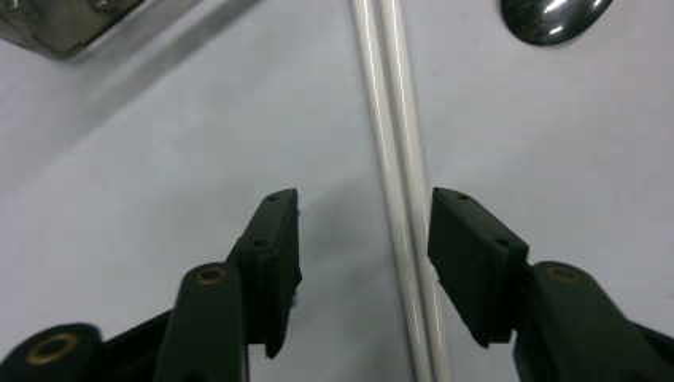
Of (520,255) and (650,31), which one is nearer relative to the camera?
(520,255)

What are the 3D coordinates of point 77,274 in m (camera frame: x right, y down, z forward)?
(-0.096, 0.031, 0.127)

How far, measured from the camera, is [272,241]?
0.075 m

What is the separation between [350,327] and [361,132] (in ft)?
0.236

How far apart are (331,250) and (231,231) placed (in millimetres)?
38

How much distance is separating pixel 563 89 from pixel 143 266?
0.551ft

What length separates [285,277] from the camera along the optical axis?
7.8cm

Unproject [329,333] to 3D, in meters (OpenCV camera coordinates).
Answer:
(-0.002, 0.053, 0.128)

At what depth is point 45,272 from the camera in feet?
0.418

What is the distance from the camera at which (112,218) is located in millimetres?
127

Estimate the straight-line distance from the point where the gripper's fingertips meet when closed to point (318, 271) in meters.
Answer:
0.032

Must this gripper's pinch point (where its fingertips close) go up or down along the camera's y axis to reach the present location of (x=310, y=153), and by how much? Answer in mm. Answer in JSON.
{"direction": "up", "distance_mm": 20}

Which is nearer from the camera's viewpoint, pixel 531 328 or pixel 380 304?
pixel 531 328

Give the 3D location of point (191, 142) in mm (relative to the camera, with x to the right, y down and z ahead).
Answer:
(-53, -18, 126)

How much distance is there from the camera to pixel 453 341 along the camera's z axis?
5.04 inches

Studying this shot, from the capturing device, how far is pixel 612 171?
4.96 inches

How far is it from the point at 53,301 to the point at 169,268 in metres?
0.046

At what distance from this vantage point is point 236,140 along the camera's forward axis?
126 mm

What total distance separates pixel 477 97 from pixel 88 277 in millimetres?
159

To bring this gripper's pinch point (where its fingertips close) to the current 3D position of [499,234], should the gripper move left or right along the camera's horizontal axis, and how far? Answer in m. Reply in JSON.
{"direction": "right", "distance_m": 0.024}

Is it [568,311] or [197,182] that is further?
[197,182]

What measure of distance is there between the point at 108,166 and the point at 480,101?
139 millimetres

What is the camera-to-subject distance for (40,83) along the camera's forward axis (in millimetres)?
125

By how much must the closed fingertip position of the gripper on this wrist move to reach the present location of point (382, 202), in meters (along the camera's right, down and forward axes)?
(0.007, -0.002, 0.014)

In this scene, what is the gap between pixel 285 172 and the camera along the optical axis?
12.6 centimetres
